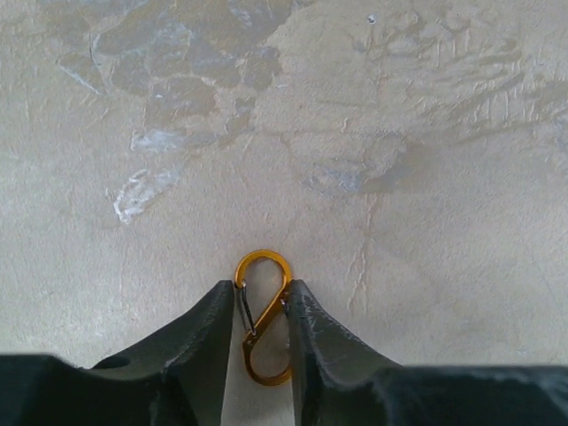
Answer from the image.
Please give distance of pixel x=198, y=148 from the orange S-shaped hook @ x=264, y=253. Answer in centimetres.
5.0cm

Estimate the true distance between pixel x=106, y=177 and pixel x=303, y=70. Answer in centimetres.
9.1cm

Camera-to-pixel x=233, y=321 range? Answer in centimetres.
14.9cm

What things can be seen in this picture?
Orange S-shaped clip, black gripper fingers, scuffed grey surface

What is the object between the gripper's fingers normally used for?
It is normally used to clip or hang things together.

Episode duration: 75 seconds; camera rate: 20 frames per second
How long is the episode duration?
75 seconds

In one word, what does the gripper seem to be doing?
Grasping

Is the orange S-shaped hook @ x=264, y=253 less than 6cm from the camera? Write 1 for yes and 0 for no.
0

